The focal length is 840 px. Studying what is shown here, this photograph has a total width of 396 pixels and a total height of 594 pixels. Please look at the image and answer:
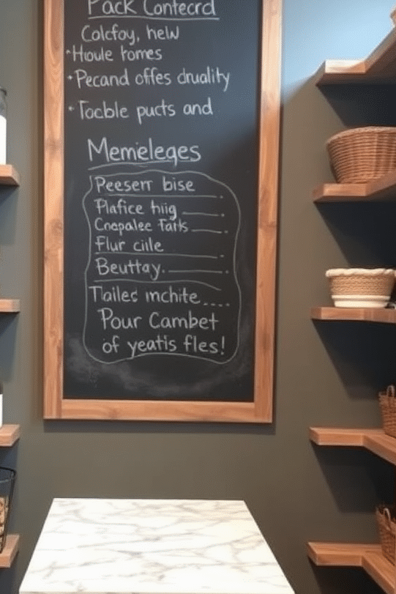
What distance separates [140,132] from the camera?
2.68 metres

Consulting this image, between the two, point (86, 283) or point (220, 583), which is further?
point (86, 283)

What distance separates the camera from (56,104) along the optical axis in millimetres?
2639

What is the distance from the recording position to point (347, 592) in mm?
2710

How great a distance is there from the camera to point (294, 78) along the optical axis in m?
2.72

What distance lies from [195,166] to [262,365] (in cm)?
66

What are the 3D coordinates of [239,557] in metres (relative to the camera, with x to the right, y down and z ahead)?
(0.09, 0.55, 1.74)

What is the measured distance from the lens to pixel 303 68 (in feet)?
8.93

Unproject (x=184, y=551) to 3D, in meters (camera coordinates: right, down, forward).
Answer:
(-0.03, 0.55, 1.77)

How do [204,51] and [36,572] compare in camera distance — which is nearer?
[36,572]

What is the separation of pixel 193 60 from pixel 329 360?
1041 mm

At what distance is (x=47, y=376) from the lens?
263cm

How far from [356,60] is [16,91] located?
3.50 ft

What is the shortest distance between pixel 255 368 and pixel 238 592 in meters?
1.21

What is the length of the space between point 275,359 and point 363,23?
1.09m

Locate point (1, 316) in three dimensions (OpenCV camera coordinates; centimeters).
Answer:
(-62, 6, 265)

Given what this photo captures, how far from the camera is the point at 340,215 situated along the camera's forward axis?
2728 mm

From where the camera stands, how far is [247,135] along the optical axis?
8.87 feet

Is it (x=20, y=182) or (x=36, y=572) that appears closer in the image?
(x=36, y=572)

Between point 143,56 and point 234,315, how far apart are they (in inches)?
33.8

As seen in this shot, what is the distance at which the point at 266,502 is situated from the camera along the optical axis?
2700 millimetres
